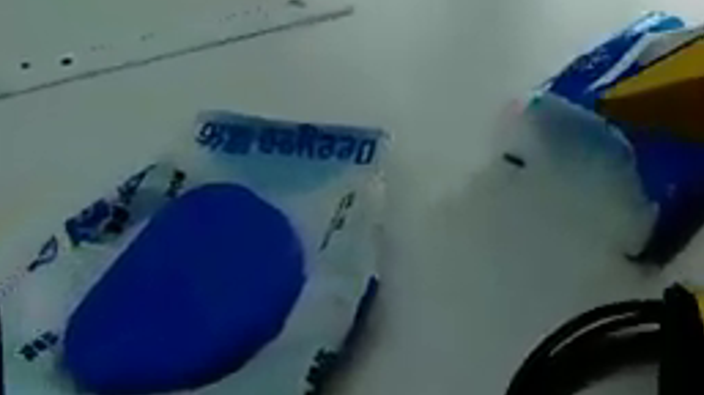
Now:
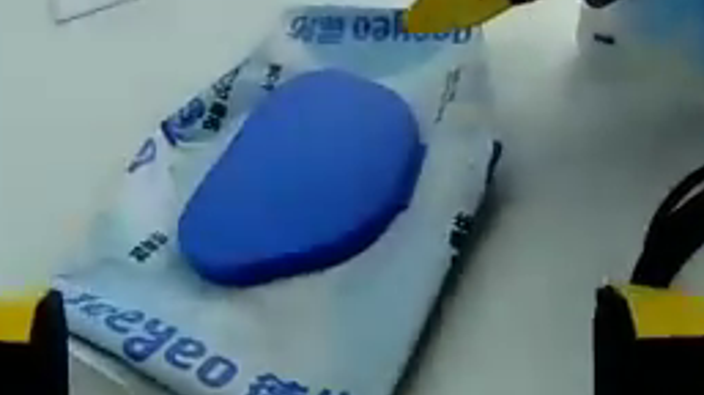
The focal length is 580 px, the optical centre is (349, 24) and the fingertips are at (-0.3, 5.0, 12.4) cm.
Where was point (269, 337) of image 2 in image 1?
out of view
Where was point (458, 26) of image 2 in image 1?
[364, 144]
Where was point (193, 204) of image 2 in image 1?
[83, 308]
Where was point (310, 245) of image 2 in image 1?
[182, 363]
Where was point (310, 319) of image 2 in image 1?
out of view
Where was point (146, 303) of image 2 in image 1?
out of view
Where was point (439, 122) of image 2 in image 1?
[323, 249]
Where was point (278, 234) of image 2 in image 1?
[153, 349]
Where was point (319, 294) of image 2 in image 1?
out of view
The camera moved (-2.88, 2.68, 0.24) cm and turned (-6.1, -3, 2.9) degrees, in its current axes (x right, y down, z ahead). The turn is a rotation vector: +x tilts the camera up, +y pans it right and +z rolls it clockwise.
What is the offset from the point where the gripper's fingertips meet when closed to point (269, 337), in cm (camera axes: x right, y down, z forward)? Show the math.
Match in image 1: out of view, so can't triangulate
Estimated depth ≈ 14.1 cm
Right of the camera ≈ -2.2 cm
Down from the camera ≈ 8.5 cm
From the fingertips = (right, down, depth) − fingertips = (-2.2, 8.5, 14.1) − (-0.3, 5.0, 12.4) = (-1.9, 3.5, 1.7) cm
Is that point where the fingertips would close? no
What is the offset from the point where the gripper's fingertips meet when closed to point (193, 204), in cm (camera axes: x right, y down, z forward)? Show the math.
Match in image 1: (83, 308)
Lens distortion: too large to triangulate
Estimated depth ≈ 18.7 cm
Right of the camera ≈ -5.4 cm
Down from the camera ≈ 6.1 cm
From the fingertips = (right, down, depth) − fingertips = (-5.4, 6.1, 18.7) − (-0.3, 5.0, 12.4) = (-5.1, 1.1, 6.3) cm
Is that point where the fingertips would close? no
